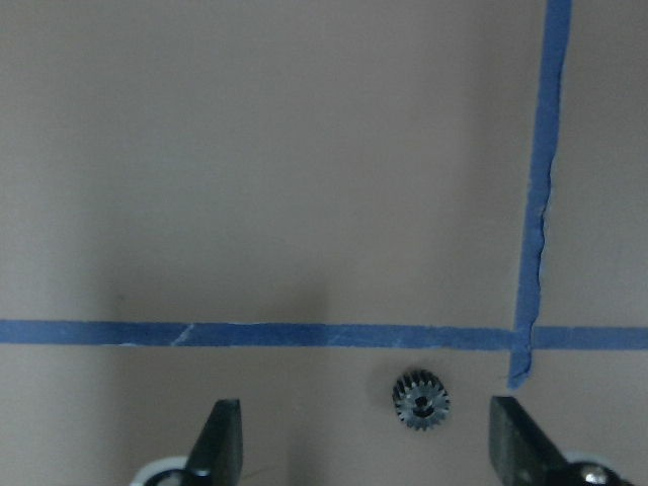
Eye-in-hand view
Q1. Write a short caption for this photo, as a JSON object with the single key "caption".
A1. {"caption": "A small dark gear on a plain surface marked with blue tape, seen between two gripper fingers"}

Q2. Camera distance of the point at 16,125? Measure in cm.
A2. 18.1

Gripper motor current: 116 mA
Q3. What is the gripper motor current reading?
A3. The gripper motor current reads 116 mA.

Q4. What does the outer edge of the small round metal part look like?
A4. Its outer edge is ringed with evenly spaced teeth.

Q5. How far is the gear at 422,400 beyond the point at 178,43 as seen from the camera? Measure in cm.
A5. 3.0

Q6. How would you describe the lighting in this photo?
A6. Dim, with soft shadows

